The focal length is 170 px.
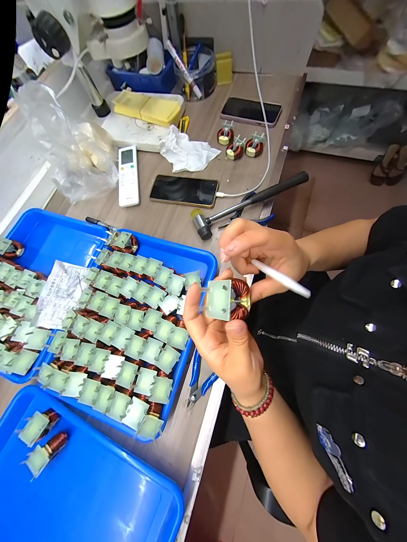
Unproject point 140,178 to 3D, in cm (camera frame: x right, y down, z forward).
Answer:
(-16.8, -24.9, 46.0)

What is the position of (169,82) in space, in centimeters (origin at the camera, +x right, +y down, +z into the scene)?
(-9.9, -54.6, 49.5)

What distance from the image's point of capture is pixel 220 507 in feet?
2.547

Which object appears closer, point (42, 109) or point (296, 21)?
point (42, 109)

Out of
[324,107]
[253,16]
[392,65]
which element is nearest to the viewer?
[253,16]

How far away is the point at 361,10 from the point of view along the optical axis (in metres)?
0.731

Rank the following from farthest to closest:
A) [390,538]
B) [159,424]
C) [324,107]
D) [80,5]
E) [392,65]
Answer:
1. [324,107]
2. [392,65]
3. [80,5]
4. [159,424]
5. [390,538]

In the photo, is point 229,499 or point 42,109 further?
point 229,499

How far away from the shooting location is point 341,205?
1.352 meters

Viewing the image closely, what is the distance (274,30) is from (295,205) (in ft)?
3.641

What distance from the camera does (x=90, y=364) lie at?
289 mm

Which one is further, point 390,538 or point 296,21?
point 296,21

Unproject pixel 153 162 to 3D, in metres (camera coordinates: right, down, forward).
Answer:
(-0.138, -0.299, 0.473)

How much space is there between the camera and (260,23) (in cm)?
47.4

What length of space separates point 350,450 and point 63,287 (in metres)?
0.442

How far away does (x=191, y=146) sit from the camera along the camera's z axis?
0.453 metres

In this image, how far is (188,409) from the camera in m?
0.290

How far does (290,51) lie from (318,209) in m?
1.100

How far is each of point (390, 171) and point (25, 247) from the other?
1898 millimetres

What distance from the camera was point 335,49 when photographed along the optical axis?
2.622 ft

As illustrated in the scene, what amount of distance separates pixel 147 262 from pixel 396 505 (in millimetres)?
373

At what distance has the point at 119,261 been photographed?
34.2 centimetres

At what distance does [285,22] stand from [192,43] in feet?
0.849
